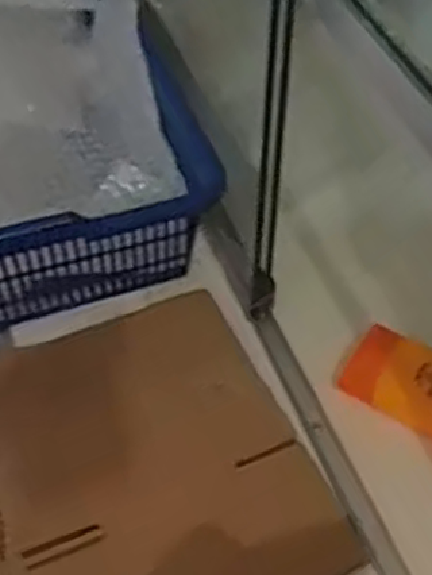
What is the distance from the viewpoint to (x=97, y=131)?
635 mm

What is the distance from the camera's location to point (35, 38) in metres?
0.638

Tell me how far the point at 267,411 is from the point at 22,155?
0.278 metres

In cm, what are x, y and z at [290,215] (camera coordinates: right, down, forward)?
(5.7, -5.5, 64.6)

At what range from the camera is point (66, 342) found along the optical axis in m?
0.530

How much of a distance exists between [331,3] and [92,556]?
0.420 metres

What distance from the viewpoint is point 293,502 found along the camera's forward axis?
1.560 ft

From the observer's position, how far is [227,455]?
19.07 inches

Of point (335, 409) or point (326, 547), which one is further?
point (335, 409)

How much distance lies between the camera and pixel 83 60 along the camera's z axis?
0.673m

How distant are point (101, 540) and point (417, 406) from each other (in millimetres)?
189

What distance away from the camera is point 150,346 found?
51.9cm

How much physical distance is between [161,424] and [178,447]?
1.7 centimetres

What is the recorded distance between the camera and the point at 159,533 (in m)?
0.456

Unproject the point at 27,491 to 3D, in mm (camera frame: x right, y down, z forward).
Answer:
(-96, 106, 467)

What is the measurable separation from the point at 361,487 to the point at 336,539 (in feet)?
0.108

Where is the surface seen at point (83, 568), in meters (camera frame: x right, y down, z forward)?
(-0.065, 0.140, 0.447)

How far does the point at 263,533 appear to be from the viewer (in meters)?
0.465

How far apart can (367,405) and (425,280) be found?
0.130 m

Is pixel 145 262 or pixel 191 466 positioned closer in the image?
pixel 191 466
